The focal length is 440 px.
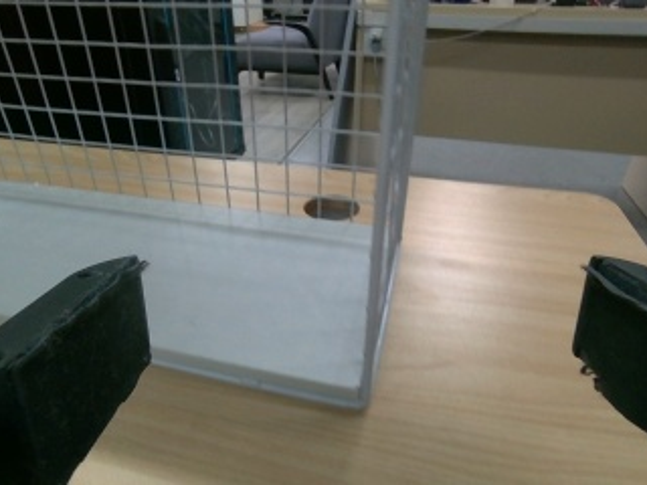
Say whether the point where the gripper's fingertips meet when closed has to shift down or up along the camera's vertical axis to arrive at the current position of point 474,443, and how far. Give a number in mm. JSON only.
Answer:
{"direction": "down", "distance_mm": 85}

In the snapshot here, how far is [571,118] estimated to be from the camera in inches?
55.83

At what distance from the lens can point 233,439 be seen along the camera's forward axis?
0.663 ft

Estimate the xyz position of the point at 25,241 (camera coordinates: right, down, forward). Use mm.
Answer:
(-226, -1, 330)

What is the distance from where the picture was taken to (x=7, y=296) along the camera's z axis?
0.277 metres

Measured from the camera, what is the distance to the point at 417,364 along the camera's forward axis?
0.239 metres

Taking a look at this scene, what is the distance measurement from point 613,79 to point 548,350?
144.3 centimetres

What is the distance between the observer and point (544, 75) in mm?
1363

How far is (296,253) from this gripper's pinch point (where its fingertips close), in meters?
0.198

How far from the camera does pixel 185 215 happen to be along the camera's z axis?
0.356 metres

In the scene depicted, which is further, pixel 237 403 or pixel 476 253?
pixel 476 253

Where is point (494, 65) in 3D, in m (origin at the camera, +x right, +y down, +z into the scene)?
(0.535, -0.554, 1.370)

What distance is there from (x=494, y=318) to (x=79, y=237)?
301 mm

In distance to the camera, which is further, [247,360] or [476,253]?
[476,253]

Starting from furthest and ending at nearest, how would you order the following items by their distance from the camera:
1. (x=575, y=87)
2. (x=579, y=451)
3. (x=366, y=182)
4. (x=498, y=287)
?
1. (x=575, y=87)
2. (x=366, y=182)
3. (x=498, y=287)
4. (x=579, y=451)

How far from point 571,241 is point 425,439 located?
0.735ft

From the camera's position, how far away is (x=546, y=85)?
1.377 metres

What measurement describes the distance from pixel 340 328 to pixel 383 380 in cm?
3.6

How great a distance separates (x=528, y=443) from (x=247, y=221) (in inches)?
9.39

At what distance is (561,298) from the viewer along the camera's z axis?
11.23 inches

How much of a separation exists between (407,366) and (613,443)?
9.8cm

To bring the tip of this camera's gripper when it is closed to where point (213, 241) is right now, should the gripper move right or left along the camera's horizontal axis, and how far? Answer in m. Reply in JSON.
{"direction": "left", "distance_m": 0.089}

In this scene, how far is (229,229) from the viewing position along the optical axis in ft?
1.106

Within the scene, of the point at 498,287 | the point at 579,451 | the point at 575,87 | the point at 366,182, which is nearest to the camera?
the point at 579,451

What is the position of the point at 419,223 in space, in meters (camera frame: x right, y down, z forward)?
(0.081, -0.016, 0.370)

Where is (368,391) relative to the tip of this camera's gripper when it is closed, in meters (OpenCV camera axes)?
(0.013, 0.064, 0.096)

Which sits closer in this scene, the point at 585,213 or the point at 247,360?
the point at 247,360
